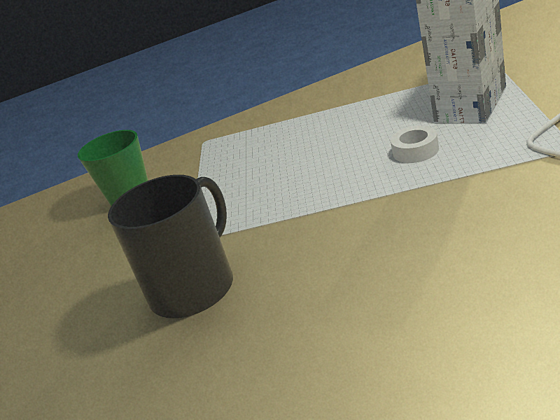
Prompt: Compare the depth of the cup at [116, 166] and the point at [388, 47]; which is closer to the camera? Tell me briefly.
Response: The cup at [116, 166] is in front.

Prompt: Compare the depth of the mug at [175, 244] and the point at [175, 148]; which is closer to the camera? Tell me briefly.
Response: The mug at [175, 244] is in front.

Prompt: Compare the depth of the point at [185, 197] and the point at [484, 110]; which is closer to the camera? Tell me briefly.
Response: The point at [185, 197] is in front.

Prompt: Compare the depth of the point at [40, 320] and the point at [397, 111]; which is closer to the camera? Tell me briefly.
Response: The point at [40, 320] is in front.

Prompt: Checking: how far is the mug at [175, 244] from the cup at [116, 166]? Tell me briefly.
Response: It's about 24.9 cm.

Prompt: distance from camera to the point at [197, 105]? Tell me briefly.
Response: Roughly 295.0 cm.

